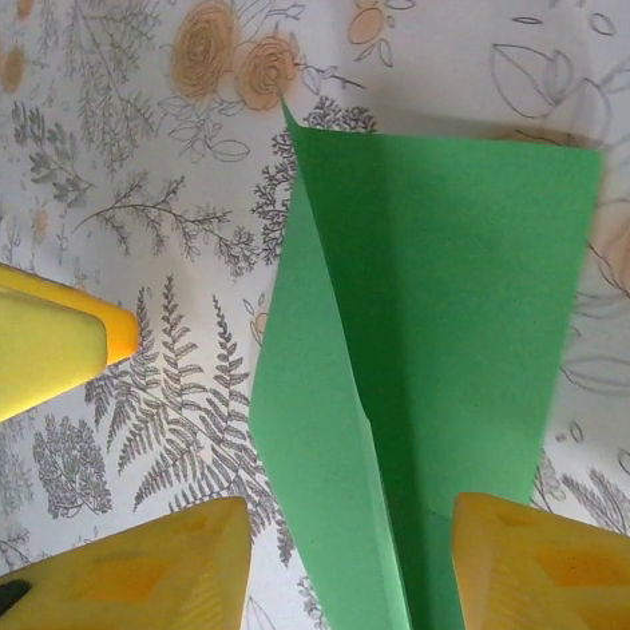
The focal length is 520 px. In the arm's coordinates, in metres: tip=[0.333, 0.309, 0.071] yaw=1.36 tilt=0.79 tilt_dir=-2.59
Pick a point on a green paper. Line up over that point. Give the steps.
Green paper: pixel (428, 268)
Going straight down, the gripper lands at: (468, 470)
Gap right in the picture ≈ -0.009 m
Gap up in the picture ≈ 0.055 m
Picture right, in the arm's axes = (cos(yaw), sin(yaw)) = (cos(1.36), sin(1.36)) = (0.209, 0.978)
Picture up, in the arm's axes = (-sin(yaw), cos(yaw)) = (-0.978, 0.209)
Move = gap right * picture right + gap up * picture up = -0.009 * (0.209, 0.978) + 0.055 * (-0.978, 0.209) = (-0.056, 0.003) m
New position = tip + move = (0.333, 0.309) + (-0.056, 0.003) = (0.277, 0.312) m
Length of the move = sqrt((-0.056)^2 + 0.003^2) = 0.056 m
Already lined up (within 0.02 m)? 0.056 >= 0.02, so no
